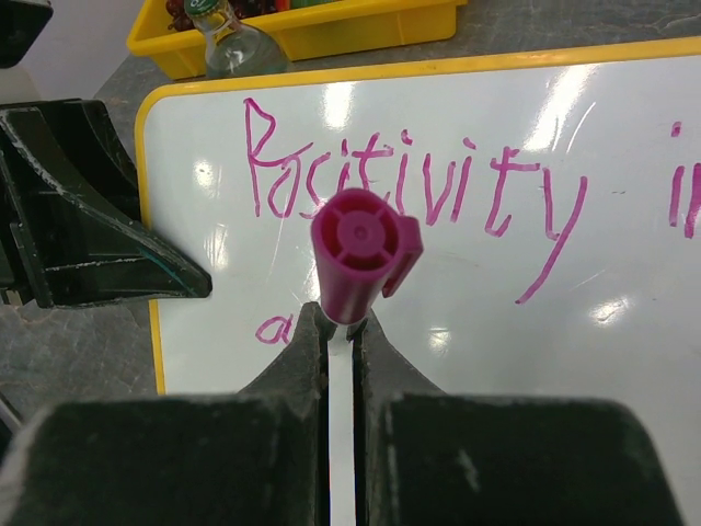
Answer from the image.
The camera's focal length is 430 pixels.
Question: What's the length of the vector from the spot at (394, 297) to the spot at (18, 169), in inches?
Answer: Straight line: 7.3 in.

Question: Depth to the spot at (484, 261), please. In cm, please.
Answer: Somewhere near 18.1 cm.

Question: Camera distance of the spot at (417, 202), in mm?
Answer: That's 187 mm.

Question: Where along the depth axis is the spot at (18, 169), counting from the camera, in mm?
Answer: That's 197 mm.

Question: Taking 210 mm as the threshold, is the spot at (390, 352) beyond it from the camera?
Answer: no

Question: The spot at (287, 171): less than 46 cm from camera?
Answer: yes

